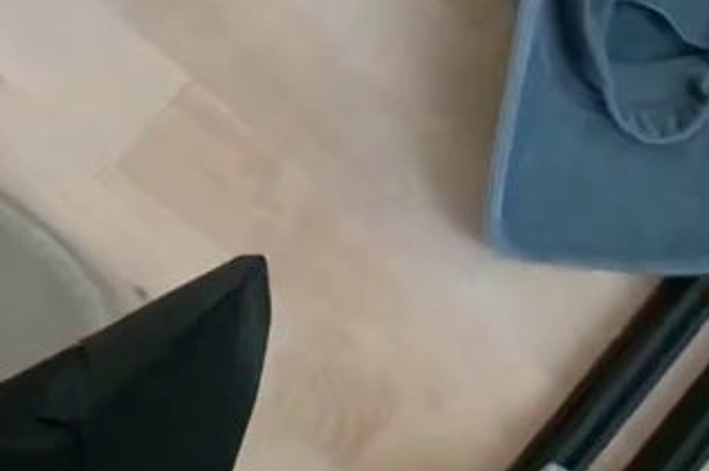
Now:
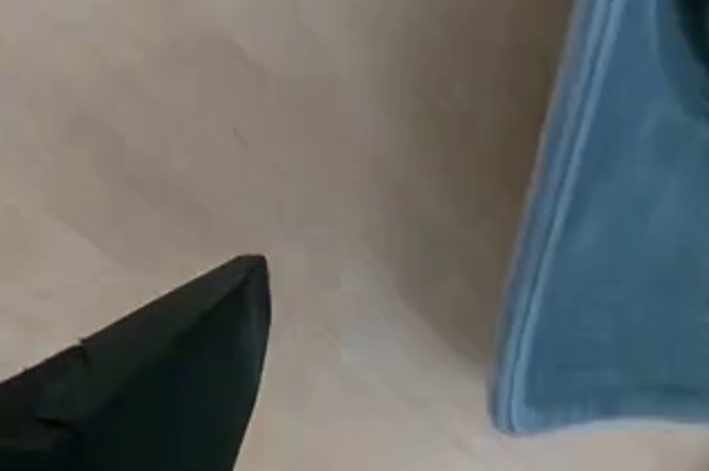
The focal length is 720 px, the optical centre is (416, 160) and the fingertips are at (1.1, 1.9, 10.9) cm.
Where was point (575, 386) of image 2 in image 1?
[527, 241]
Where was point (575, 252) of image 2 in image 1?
[519, 169]
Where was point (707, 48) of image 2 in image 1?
[583, 74]
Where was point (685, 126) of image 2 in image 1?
[573, 110]
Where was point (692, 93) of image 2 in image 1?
[575, 95]
